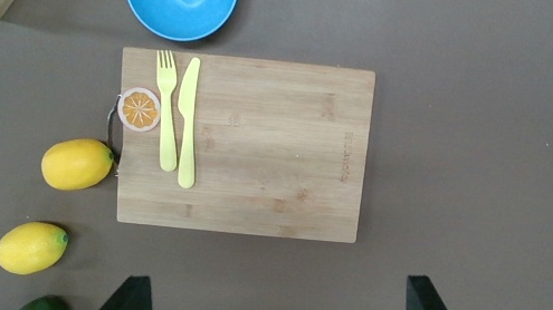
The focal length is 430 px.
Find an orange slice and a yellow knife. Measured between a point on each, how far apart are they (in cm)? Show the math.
Orange slice: at (139, 105), depth ≈ 56.3 cm
Yellow knife: at (188, 88), depth ≈ 56.2 cm
Offset in the image plane ≈ 6.8 cm
Depth offset = 56.3 - 56.2 = 0.1 cm
Distance = sqrt(offset in the image plane^2 + depth offset^2) = sqrt(6.8^2 + 0.1^2) = 6.8 cm
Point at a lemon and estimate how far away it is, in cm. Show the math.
Position in the image: (76, 164)
Opposite edges: (75, 139), (79, 188)
Apparent span = sqrt((79 - 75)^2 + (188 - 139)^2) = 49 px
Actual span ≈ 6.3 cm
Depth = focal length * actual span / apparent span = 430 * 6.3 / 49 = 55.3 cm
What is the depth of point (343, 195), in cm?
59.0
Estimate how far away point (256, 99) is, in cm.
56.9
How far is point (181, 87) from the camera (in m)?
0.561
